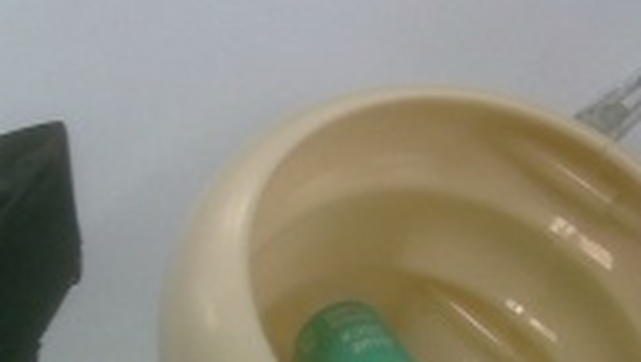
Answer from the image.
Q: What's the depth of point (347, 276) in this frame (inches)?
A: Approximately 7 in.
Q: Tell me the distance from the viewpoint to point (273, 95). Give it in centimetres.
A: Approximately 28 cm.
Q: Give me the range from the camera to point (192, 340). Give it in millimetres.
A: Approximately 108 mm.
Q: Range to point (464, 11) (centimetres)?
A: Approximately 33 cm.
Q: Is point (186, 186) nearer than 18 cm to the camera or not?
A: No.
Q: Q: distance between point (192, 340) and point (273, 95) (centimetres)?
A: Approximately 18 cm.
